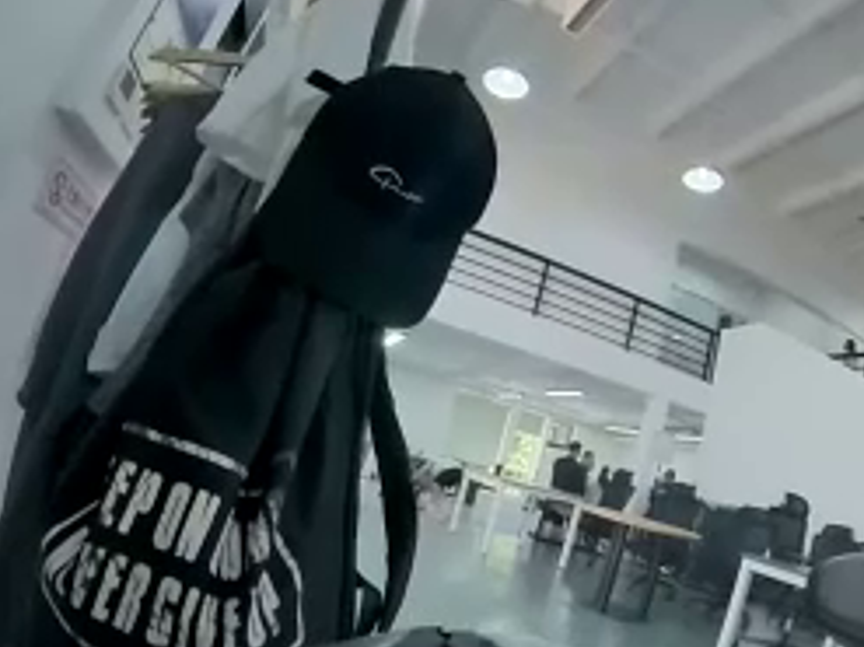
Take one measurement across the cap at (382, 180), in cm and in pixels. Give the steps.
True size: about 16.2 cm
Opposite edges: (302, 137), (471, 229)
Apparent size = sqrt((471 - 302)^2 + (229 - 137)^2) = 192 px
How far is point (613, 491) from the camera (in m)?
5.695
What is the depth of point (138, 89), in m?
0.992
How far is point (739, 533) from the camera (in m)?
4.101
